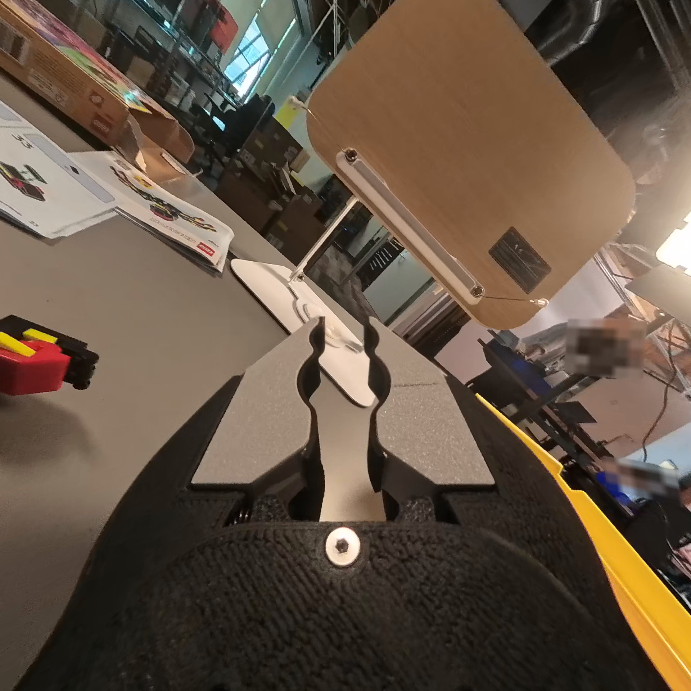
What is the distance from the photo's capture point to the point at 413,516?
0.057m

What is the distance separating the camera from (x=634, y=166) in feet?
7.653

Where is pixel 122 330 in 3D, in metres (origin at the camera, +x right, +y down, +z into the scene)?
(-0.126, -0.008, 0.164)

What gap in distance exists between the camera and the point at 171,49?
3.385 metres

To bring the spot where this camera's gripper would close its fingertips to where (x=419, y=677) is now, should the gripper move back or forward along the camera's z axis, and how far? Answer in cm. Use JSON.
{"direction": "back", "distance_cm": 11.6}

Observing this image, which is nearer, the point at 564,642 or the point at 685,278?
the point at 564,642

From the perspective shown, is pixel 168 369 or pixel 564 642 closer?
pixel 564 642

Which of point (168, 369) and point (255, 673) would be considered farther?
point (168, 369)

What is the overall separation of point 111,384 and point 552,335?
2861 mm

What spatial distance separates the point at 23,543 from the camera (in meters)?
0.087

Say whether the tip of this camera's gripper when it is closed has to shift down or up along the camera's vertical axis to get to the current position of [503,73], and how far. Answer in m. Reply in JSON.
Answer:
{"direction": "up", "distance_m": 0.271}

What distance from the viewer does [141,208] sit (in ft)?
0.846

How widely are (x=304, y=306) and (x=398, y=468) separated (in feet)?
1.044

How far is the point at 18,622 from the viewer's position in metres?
0.077

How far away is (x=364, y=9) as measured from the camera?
4501mm

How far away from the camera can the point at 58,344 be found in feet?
0.345

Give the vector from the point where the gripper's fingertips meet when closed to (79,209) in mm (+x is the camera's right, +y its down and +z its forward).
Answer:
(-184, -80, 48)

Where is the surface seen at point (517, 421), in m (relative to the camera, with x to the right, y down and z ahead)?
(0.417, 0.185, 0.701)

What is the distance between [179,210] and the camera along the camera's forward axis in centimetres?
30.4

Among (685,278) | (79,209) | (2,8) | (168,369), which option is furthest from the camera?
(685,278)

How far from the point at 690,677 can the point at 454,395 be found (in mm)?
169

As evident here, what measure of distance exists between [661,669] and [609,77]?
3951 mm

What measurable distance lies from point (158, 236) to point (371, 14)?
6584 millimetres

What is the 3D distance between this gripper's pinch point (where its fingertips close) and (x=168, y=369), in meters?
0.106

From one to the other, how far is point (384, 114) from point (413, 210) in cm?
10.0

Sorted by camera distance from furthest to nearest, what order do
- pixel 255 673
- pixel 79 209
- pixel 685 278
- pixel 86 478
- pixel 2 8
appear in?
pixel 685 278 → pixel 2 8 → pixel 79 209 → pixel 86 478 → pixel 255 673

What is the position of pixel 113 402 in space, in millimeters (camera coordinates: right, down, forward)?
(-107, 26, 134)
